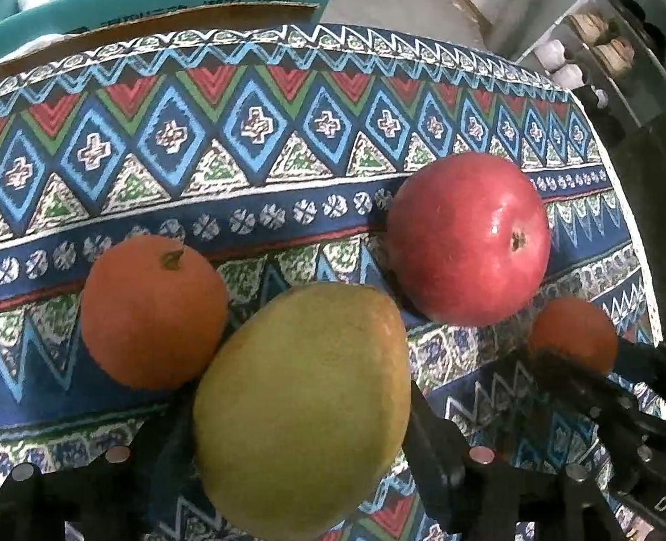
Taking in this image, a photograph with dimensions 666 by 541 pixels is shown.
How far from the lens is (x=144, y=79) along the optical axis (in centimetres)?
11.6

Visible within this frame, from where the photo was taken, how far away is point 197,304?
0.089 m

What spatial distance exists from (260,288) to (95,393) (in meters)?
0.077

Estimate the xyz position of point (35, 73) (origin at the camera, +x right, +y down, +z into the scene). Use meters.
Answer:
(-0.130, -0.094, 0.095)

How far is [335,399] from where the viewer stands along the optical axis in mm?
74

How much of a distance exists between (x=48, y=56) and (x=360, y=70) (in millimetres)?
267

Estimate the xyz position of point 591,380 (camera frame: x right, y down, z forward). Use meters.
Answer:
(0.104, 0.040, 0.105)

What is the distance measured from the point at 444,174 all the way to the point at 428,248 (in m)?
0.029

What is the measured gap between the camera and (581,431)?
17.8cm

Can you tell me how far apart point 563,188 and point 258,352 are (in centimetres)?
26.6

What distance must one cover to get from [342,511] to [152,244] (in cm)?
8.9

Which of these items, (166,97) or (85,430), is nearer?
(85,430)

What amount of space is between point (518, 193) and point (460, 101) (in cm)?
11.5

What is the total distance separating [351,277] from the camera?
15.0 centimetres

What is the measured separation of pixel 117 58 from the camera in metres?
0.110

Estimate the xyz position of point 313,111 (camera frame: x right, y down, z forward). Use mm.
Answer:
(-8, -75, 154)

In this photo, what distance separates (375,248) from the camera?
0.158 m

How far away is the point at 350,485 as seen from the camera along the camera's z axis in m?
0.073

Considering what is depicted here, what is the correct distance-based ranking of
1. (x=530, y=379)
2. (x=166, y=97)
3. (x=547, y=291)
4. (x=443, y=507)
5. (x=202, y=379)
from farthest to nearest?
(x=547, y=291) > (x=530, y=379) > (x=166, y=97) > (x=202, y=379) > (x=443, y=507)

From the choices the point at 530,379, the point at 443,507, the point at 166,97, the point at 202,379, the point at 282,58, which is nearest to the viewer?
the point at 443,507

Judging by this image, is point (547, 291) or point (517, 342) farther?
point (547, 291)

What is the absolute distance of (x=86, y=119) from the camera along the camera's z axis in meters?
0.109

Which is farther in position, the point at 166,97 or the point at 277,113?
the point at 277,113
